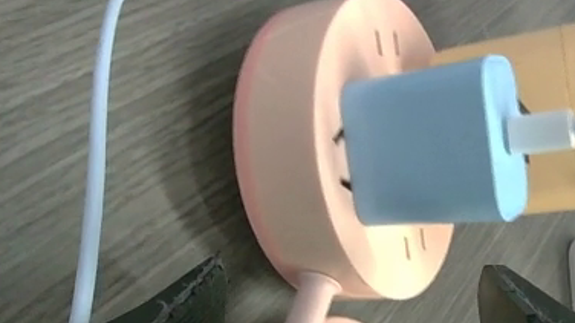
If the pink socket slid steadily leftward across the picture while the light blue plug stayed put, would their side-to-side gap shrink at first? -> no
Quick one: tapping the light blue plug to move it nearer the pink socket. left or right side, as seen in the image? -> right
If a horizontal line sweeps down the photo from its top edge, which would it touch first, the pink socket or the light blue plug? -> the pink socket
